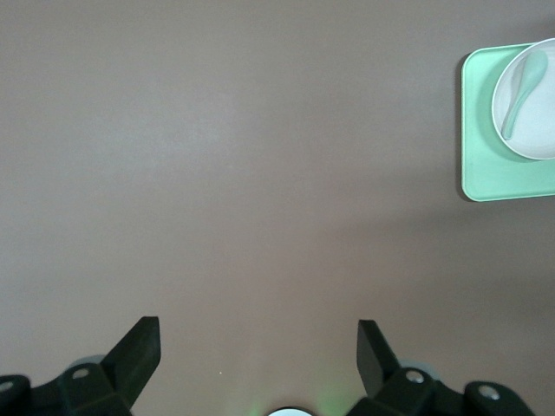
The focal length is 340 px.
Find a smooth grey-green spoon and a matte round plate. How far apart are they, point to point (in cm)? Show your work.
Smooth grey-green spoon: pixel (534, 68), depth ~ 55.8 cm
Matte round plate: pixel (532, 140), depth ~ 58.9 cm
Offset in the image plane ~ 11.6 cm
Depth offset = 58.9 - 55.8 = 3.1 cm
Distance = sqrt(offset in the image plane**2 + depth offset**2) = sqrt(11.6**2 + 3.1**2) = 12.0 cm
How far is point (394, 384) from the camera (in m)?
0.104
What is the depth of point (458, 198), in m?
0.624
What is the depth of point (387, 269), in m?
0.651
